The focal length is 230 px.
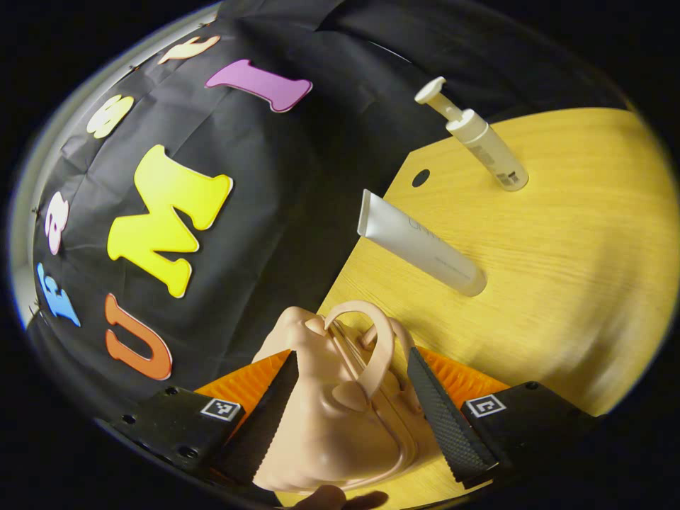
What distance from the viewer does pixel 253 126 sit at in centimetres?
39.9

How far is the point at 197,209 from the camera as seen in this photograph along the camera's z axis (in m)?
0.412

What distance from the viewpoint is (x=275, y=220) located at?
465 mm

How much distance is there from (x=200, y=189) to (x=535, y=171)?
0.603 m

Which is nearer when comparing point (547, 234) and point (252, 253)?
point (547, 234)

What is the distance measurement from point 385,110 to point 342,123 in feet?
0.475

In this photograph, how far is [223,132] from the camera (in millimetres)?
385

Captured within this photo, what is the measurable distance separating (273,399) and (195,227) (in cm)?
46.3

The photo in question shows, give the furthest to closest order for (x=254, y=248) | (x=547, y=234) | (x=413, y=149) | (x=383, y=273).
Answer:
(x=413, y=149) → (x=254, y=248) → (x=383, y=273) → (x=547, y=234)

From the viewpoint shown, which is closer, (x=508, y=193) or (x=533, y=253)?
(x=533, y=253)

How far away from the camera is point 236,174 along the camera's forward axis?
41.9cm

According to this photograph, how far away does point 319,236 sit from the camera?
504mm

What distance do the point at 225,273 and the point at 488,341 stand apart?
49.3 cm

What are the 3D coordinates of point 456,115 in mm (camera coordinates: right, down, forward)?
(117, -166, 167)

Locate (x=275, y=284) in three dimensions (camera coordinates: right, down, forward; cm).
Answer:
(-14.6, 7.5, 49.1)

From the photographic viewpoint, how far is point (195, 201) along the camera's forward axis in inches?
16.06

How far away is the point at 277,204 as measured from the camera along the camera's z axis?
458mm

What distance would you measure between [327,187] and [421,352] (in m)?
0.445

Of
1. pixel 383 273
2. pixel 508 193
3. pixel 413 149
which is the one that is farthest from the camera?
pixel 413 149

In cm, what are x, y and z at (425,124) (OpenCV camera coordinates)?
(23.5, -42.6, 50.6)

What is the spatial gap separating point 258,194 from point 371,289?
1.049 ft

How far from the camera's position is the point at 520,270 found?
177 mm

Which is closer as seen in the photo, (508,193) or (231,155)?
(508,193)
